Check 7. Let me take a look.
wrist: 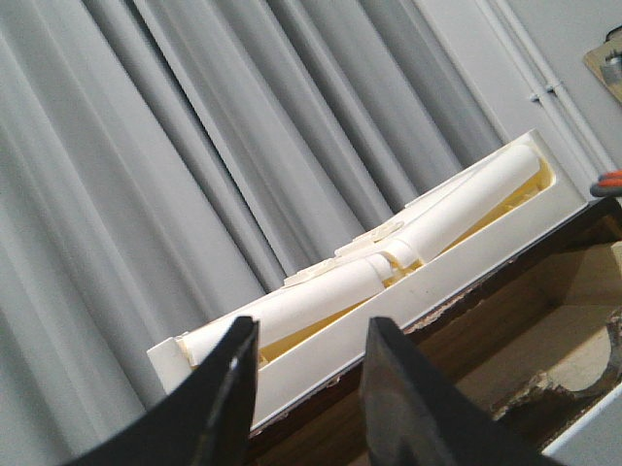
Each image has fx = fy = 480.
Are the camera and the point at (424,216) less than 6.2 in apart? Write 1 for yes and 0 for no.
0

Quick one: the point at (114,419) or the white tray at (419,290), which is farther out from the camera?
The point at (114,419).

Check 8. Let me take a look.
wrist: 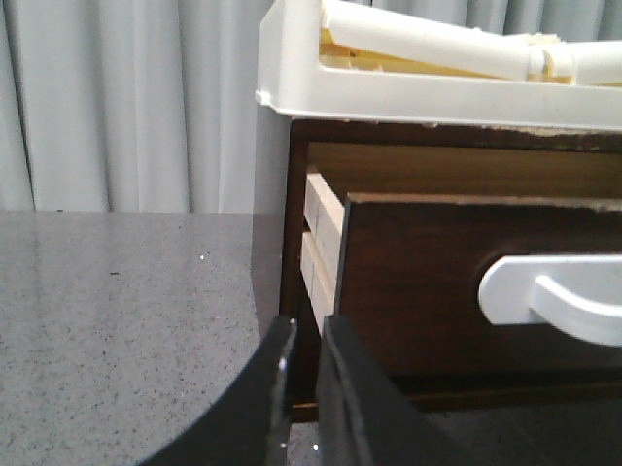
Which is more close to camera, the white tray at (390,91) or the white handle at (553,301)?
The white handle.

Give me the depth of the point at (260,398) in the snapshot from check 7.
11.1 in.

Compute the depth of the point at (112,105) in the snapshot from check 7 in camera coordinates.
34.3 in.

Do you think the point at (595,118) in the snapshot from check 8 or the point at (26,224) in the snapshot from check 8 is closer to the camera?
The point at (595,118) in the snapshot from check 8.

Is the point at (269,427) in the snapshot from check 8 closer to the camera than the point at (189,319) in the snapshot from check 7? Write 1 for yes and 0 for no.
1

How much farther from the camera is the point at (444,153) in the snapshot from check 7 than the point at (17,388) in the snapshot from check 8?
25.5 in.

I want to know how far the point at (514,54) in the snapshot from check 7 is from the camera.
42.3 in.

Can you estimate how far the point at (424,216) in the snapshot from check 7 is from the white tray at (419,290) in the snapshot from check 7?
2.3 in.

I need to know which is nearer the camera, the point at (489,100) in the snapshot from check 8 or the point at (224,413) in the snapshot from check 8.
The point at (224,413) in the snapshot from check 8.

